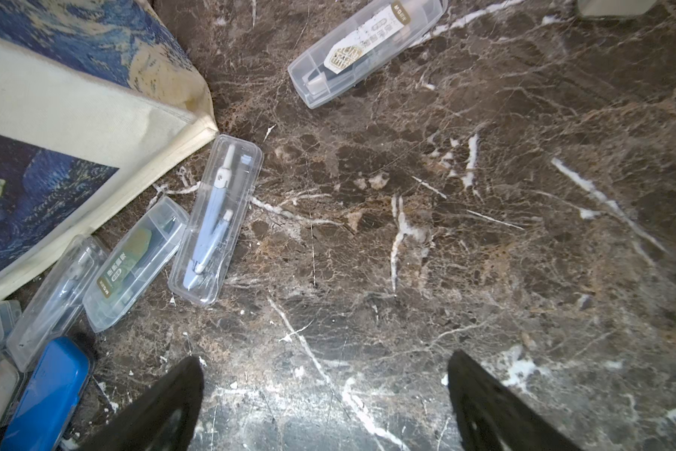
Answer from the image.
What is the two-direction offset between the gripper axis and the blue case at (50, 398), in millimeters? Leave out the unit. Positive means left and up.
[+260, -157]

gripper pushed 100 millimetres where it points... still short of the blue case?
no

